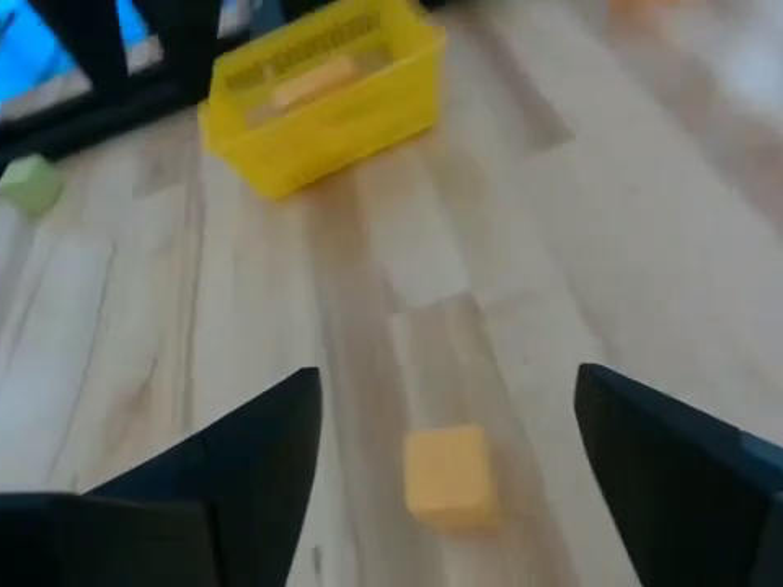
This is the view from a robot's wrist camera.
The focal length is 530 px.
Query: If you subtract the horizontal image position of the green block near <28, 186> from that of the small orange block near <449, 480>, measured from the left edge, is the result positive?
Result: yes
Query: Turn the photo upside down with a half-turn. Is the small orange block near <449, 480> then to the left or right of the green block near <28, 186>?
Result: left
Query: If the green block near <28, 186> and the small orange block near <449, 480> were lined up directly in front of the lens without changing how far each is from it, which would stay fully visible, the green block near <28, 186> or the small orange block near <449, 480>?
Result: the small orange block
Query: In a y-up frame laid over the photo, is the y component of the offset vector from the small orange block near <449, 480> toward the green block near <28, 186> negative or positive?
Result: positive
